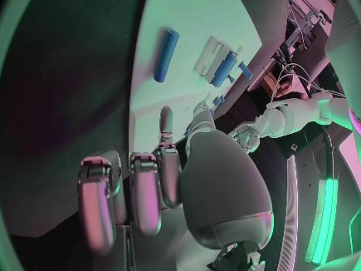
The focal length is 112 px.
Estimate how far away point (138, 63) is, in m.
0.101
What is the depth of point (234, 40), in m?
0.172
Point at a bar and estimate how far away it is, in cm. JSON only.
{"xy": [166, 54], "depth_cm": 10.0}
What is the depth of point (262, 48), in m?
0.307
